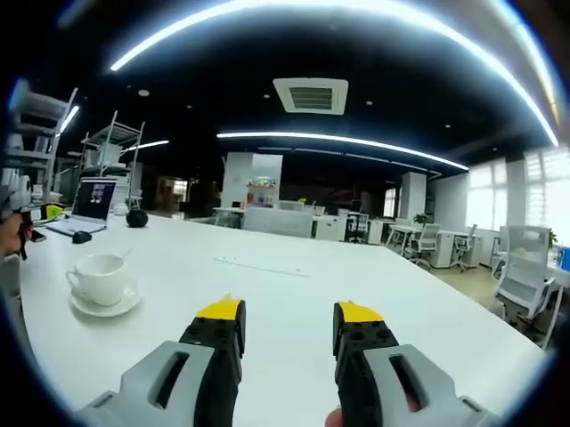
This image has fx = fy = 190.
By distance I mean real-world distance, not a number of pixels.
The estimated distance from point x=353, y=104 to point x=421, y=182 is 407 cm.
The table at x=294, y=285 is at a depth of 44 cm.
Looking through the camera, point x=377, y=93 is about 194 cm away.
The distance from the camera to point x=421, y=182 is 477 cm.
